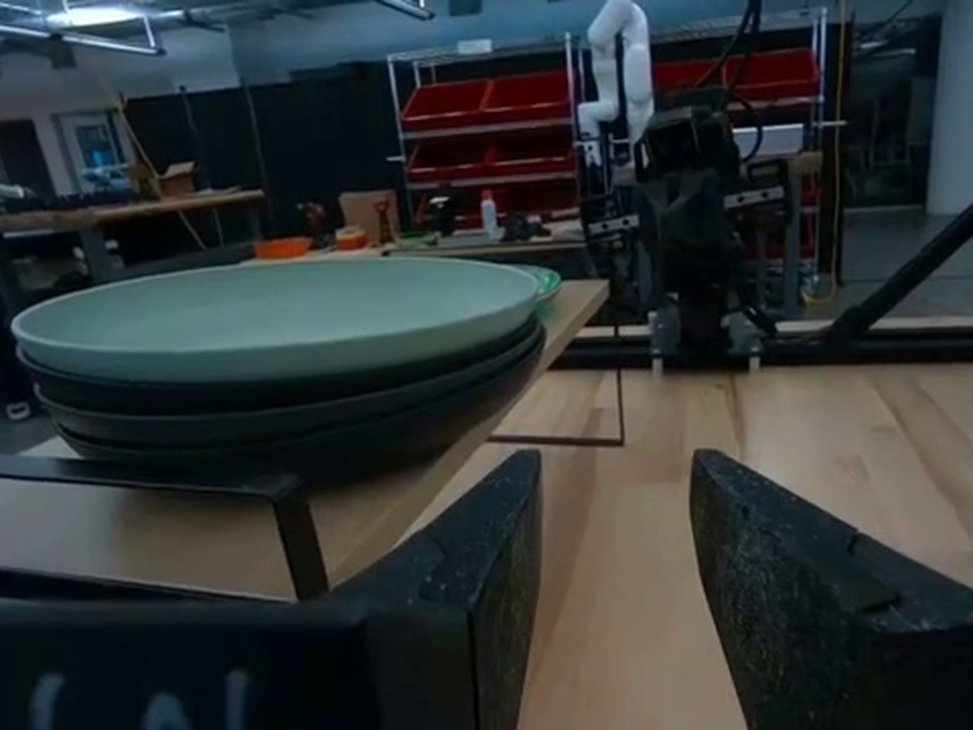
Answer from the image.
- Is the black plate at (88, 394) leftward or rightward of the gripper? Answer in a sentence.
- Relative to my fingers, the black plate at (88, 394) is on my left.
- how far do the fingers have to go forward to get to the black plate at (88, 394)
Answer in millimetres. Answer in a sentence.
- Only counting the approach direction, the black plate at (88, 394) is forward of the fingertip plane by 87 mm.
